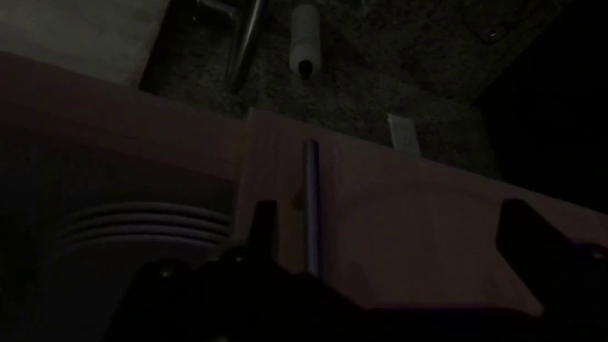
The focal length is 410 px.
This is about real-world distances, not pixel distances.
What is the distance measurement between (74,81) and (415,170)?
280mm

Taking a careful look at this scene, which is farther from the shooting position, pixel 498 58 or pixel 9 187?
pixel 498 58

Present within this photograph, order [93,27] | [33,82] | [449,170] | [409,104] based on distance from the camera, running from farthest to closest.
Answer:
1. [409,104]
2. [93,27]
3. [449,170]
4. [33,82]

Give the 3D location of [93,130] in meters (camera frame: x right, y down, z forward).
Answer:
(-0.146, -0.028, 0.289)

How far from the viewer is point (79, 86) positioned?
305 mm

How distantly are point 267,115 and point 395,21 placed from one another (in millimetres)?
675

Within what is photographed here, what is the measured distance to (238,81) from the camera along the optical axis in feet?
2.275

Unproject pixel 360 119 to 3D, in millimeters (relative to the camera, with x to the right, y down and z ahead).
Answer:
(120, -109, 872)

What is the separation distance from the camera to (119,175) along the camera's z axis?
300 mm

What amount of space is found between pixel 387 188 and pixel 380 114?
1.954ft

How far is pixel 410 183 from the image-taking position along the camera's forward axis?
349 millimetres

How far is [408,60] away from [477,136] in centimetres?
25.4

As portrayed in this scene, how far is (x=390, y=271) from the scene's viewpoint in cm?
29.1

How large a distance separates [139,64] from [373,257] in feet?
1.788

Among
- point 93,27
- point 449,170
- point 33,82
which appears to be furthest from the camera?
point 93,27

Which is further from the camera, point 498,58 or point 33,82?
point 498,58

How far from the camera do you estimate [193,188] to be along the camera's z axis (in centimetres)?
30.8

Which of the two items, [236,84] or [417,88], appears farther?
[417,88]

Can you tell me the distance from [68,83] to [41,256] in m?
0.154

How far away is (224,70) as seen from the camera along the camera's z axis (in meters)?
0.810

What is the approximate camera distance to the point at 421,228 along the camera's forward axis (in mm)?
326

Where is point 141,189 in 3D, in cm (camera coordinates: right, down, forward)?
(-12.1, 1.4, 30.8)

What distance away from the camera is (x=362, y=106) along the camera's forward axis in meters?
0.898
